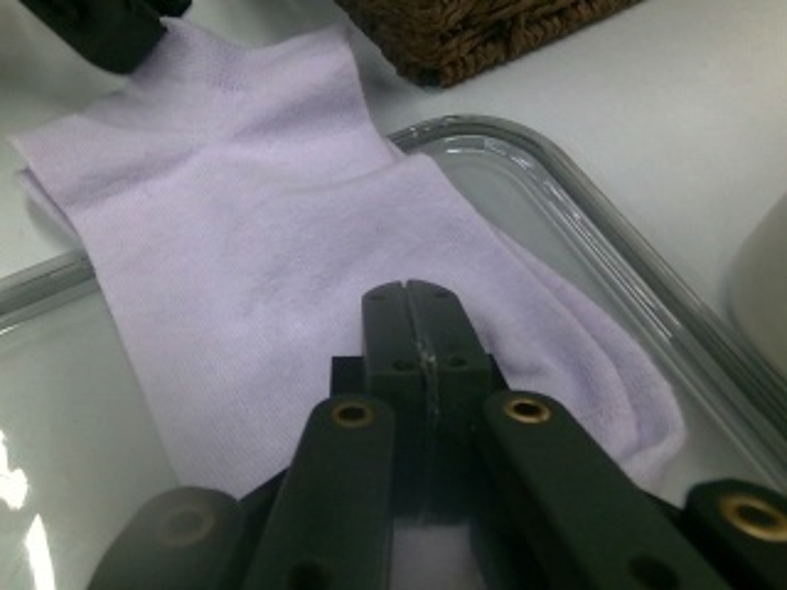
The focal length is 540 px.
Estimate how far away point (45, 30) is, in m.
0.20
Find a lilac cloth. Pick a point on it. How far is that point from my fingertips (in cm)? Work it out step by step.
Where the fingertips would meet: pixel (400, 325), depth ≈ 11.2 cm
Lilac cloth: pixel (249, 210), depth ≈ 13.2 cm
Ahead = object depth - fingertip depth = 13.2 - 11.2 = 2.0 cm
Right of the fingertips ≈ -3.6 cm
Down from the fingertips ≈ -2.7 cm
Straight-line distance = sqrt(ahead^2 + right^2 + down^2) = sqrt(2.0^2 + (-3.6)^2 + (-2.7)^2) = 4.9 cm
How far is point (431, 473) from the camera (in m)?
0.08
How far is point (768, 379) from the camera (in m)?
0.11
